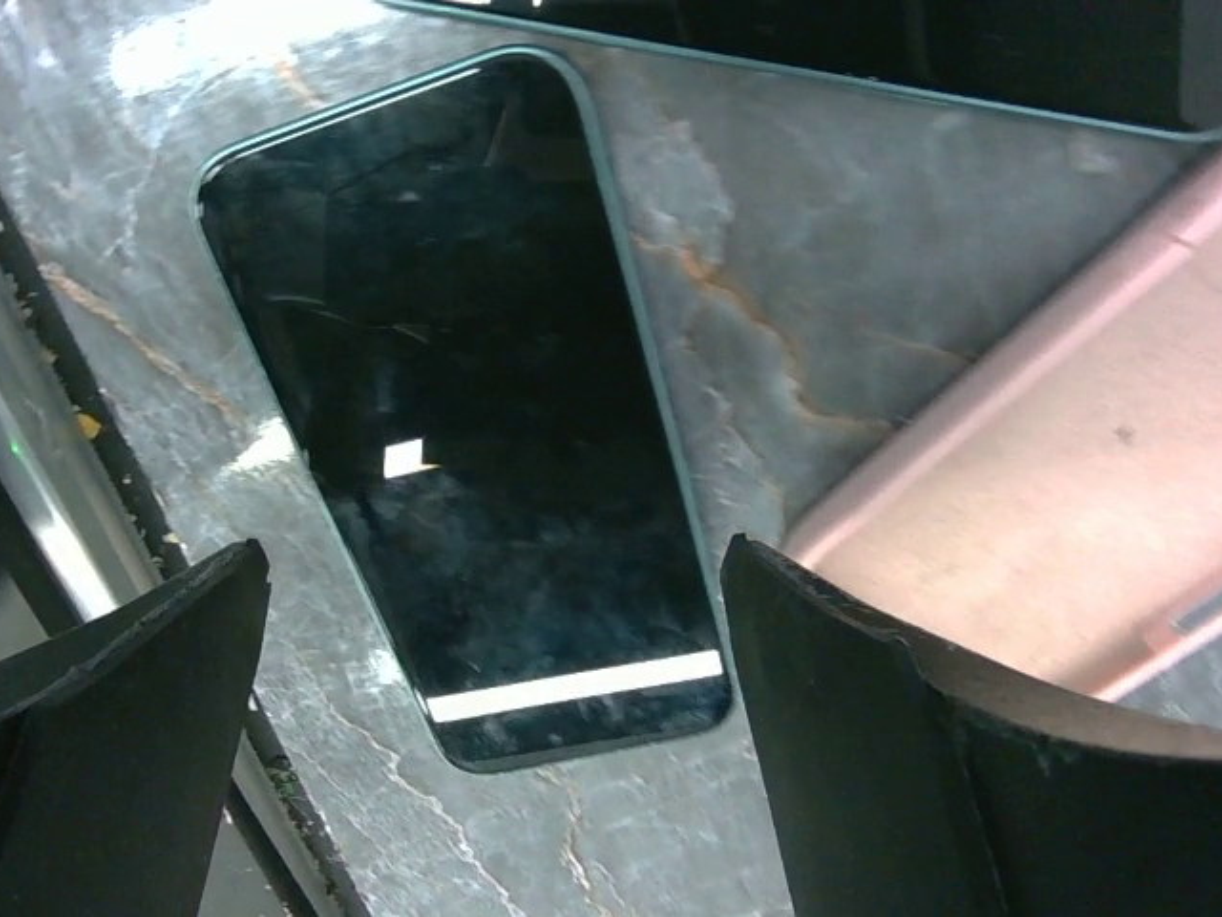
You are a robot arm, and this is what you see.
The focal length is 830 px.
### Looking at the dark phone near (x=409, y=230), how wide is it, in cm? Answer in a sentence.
The dark phone near (x=409, y=230) is approximately 7 centimetres in width.

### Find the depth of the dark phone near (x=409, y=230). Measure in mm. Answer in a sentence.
The dark phone near (x=409, y=230) lies at roughly 144 millimetres from the camera.

